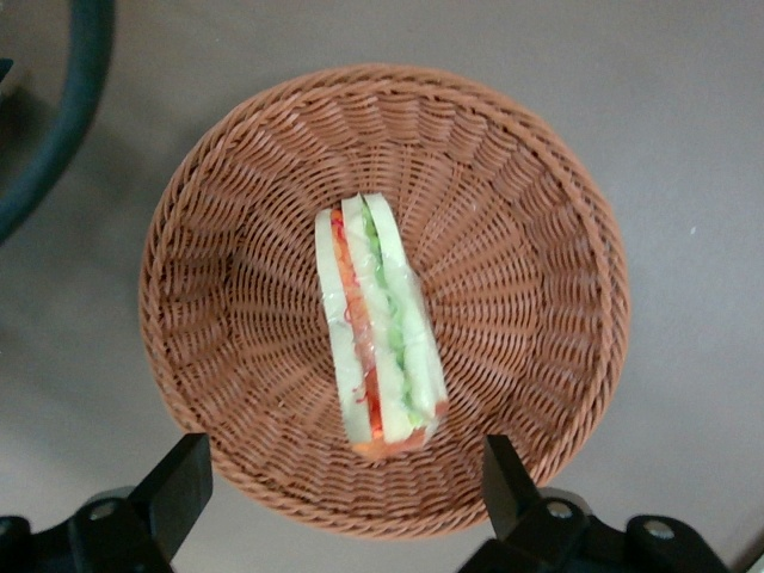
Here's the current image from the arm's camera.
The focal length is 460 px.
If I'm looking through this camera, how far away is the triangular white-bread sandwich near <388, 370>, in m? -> 0.221 m
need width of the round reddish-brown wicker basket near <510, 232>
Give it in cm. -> 28.9 cm
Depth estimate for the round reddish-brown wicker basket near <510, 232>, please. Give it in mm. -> 300 mm
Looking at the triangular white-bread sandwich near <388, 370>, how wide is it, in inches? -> 2.0 in
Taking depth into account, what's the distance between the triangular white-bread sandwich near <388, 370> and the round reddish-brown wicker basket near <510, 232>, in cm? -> 13.5 cm
